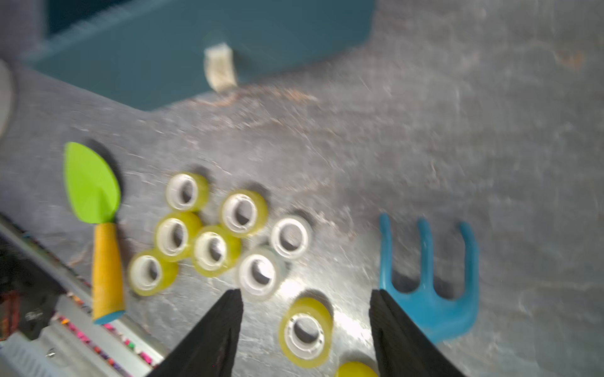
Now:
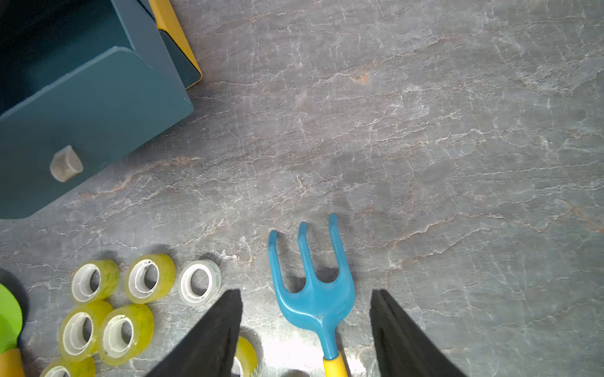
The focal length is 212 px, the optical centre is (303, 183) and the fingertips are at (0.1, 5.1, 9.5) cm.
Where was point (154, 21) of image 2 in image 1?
out of view
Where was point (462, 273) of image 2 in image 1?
out of view
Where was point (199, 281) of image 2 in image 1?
[290, 235]
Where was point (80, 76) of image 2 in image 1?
out of view
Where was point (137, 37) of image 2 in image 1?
out of view
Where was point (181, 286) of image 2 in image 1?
[273, 234]
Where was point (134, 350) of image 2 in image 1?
[220, 270]
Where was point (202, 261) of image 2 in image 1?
[299, 218]
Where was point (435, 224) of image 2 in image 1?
[601, 286]
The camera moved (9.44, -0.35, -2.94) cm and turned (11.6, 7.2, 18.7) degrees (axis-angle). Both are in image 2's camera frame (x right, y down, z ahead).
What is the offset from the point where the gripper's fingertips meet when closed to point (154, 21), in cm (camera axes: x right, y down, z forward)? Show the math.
In image 1: out of view, so can't triangulate
Depth ≈ 19.9 cm
Right of the camera ≈ -14.1 cm
Down from the camera ≈ -14.3 cm
From the fingertips = (right, down, depth) − fingertips = (-14.1, -14.3, 19.9) − (0.1, 5.1, 9.5) = (-14.2, -19.4, 10.4) cm
Would closing now pinch that exact spot? no
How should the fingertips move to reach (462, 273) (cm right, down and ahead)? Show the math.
In image 1: out of view, so can't triangulate
Depth ≈ 19.7 cm
Right of the camera ≈ 14.8 cm
Down from the camera ≈ 7.8 cm
From the fingertips = (right, down, depth) − fingertips = (14.8, 7.8, 19.7) − (0.1, 5.1, 9.5) = (14.7, 2.7, 10.2) cm
Would closing now pinch that exact spot? no
